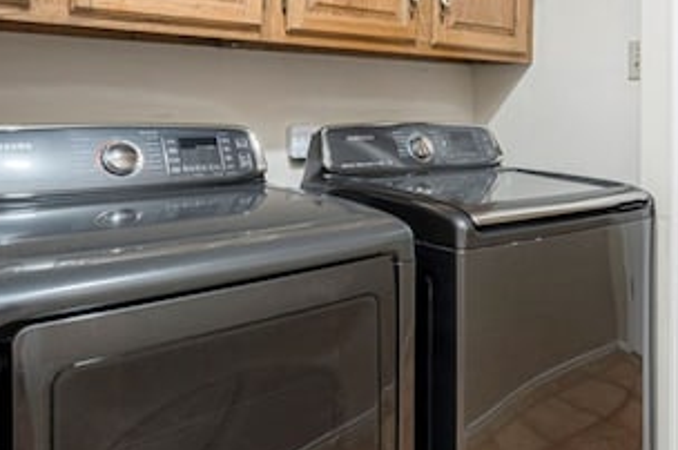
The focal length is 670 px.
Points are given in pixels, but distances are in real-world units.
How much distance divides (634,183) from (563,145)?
0.93 feet

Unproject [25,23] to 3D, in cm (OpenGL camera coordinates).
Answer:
(-61, 41, -145)

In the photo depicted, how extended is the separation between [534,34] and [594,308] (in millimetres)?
1072

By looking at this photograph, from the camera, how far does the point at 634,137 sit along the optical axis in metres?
1.91

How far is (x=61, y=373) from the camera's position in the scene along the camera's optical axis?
96cm

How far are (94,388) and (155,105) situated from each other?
3.30 feet

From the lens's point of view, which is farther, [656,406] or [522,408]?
[656,406]

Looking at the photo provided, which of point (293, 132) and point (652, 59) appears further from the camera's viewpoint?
point (293, 132)

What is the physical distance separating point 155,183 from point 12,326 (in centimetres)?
66

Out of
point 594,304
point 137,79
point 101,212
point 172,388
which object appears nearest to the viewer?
point 172,388

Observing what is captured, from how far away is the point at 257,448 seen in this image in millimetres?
1123

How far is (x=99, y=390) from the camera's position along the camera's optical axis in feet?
3.25

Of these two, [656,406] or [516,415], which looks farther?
[656,406]

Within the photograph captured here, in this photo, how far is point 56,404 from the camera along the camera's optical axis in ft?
3.17

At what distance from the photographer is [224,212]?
4.19 feet

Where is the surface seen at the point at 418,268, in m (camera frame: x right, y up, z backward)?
(0.17, -0.09, -1.42)

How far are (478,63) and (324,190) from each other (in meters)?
0.92

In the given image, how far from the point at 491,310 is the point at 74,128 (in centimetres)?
94

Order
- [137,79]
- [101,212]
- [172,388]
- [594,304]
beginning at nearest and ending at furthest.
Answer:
[172,388] < [101,212] < [594,304] < [137,79]

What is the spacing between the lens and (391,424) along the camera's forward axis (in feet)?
4.14

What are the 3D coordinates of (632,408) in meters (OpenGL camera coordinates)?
(0.74, -0.46, -1.64)

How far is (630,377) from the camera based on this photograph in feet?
5.32

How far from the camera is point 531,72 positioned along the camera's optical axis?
7.26 feet
